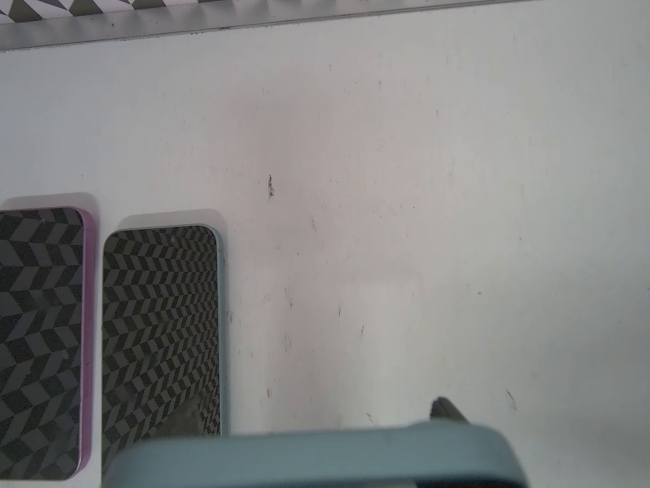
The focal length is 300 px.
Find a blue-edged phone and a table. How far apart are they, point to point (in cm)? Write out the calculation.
Blue-edged phone: at (161, 322), depth: about 17.6 cm
Table: at (448, 182), depth: about 18.1 cm
Difference in the image plane: about 18.6 cm
Depth difference = 18.1 - 17.6 = 0.5 cm
Distance = sqrt(difference in the image plane^2 + depth difference^2) = sqrt(18.6^2 + 0.5^2) = 18.6 cm
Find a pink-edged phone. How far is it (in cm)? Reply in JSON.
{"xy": [28, 346], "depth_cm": 18.1}
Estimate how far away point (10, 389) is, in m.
0.18
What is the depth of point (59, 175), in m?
0.20
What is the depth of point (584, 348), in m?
0.16
